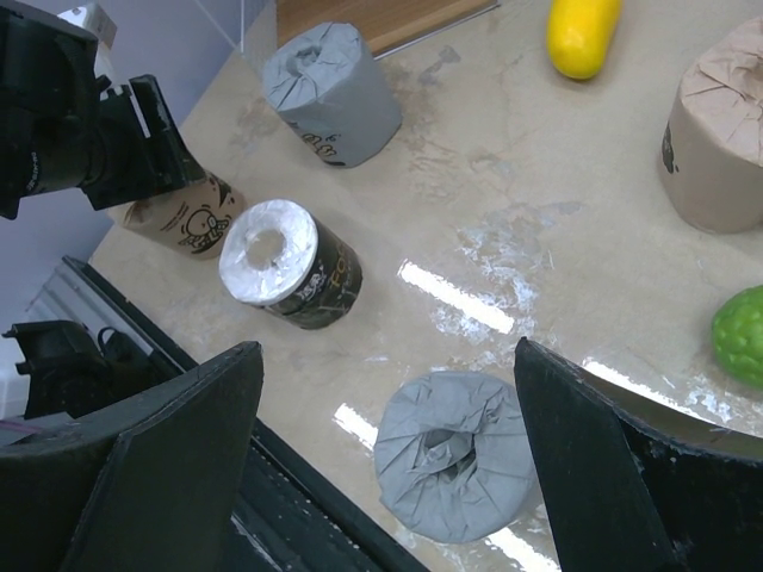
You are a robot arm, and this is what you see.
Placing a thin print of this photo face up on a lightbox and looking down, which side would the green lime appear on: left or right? Right
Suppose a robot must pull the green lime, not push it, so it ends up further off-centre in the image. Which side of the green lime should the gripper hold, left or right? Right
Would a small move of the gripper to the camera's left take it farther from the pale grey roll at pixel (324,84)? No
